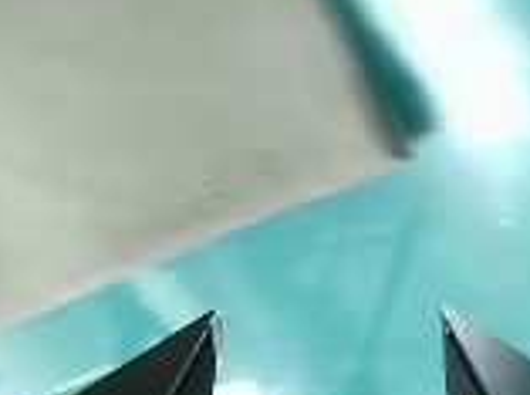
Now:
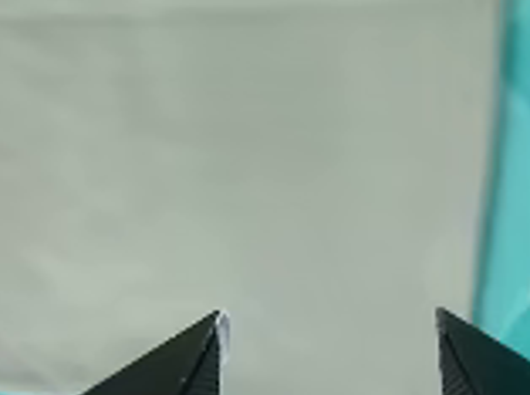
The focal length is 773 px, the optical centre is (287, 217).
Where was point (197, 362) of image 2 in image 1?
on the gripper
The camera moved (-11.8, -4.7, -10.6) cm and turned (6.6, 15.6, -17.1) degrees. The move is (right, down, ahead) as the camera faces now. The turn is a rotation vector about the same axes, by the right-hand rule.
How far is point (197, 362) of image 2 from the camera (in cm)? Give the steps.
Same point in image 1: it moves with the camera, so can't triangulate
Depth by eye ≈ 13.9 cm
